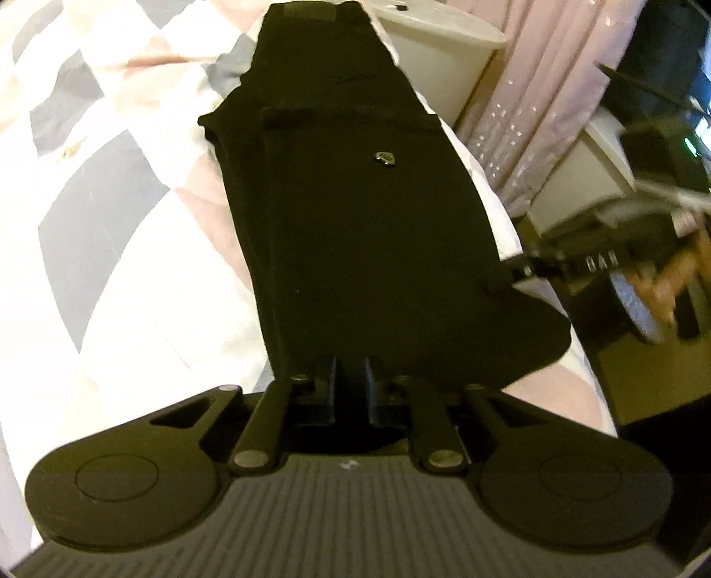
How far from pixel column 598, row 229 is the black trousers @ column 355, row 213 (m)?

0.163 m

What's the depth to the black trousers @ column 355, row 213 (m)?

0.218 m

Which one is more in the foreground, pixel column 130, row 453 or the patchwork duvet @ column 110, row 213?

pixel column 130, row 453

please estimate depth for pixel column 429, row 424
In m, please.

0.073 m

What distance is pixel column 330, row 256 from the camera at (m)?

0.196 m

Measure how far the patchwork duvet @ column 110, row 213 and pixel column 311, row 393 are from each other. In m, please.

0.209 m

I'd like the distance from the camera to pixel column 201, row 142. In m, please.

0.238 m

